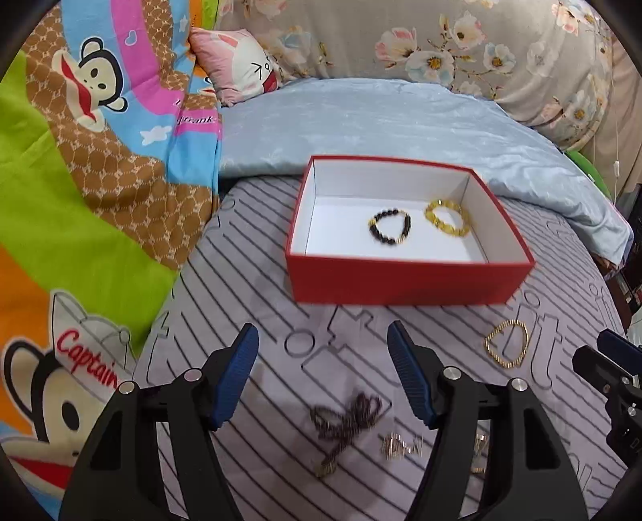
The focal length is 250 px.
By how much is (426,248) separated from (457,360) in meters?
0.134

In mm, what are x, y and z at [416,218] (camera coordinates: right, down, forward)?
(126, -55, 306)

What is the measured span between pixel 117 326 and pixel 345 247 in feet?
0.862

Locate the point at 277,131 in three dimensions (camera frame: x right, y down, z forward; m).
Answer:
(-0.086, -0.258, 0.440)

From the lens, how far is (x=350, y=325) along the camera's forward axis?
8.31 inches

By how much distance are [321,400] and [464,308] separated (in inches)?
6.29

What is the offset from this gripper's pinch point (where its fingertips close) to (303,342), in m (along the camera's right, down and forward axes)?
(-0.015, 0.035, 0.070)

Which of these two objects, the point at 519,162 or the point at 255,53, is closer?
the point at 519,162

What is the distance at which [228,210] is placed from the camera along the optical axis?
0.329m

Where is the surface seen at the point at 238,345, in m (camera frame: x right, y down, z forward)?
(-0.034, 0.035, 0.094)

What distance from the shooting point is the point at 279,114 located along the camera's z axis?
1.722 feet

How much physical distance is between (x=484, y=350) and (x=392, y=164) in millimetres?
248

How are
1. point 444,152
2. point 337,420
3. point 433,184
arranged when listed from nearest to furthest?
point 337,420 → point 433,184 → point 444,152

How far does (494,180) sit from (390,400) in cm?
38.0

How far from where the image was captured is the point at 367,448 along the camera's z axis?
0.141m

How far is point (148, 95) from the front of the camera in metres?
0.338

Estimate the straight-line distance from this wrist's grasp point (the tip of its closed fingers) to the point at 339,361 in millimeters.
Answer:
76

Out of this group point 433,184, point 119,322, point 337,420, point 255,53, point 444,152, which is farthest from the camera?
point 255,53

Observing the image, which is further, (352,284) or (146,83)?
(146,83)

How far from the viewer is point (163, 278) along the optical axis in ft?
0.920

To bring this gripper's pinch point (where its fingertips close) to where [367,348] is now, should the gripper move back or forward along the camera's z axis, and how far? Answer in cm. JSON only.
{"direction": "forward", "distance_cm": 6.5}

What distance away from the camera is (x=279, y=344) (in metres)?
0.199

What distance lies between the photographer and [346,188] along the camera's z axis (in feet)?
1.089

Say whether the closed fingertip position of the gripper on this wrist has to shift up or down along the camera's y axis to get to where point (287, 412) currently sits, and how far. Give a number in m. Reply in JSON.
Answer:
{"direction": "down", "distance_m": 0.081}

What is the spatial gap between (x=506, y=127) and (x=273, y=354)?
1055 mm

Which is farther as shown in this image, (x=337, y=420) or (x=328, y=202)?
(x=328, y=202)

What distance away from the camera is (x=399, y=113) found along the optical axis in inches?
21.76
